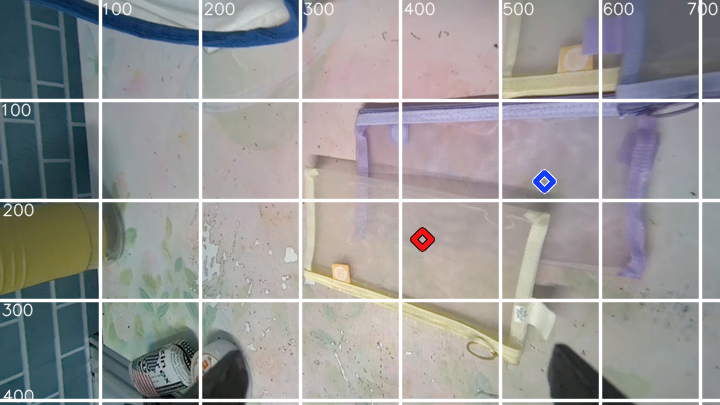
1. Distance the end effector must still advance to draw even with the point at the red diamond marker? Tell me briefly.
Estimated 6.7 inches.
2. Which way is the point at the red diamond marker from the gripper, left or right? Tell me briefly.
Looks like right.
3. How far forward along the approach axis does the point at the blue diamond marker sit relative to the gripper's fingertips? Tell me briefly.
I'd say 6.0 inches.
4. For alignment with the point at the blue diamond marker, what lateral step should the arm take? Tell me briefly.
Close to 4.5 inches to the right.
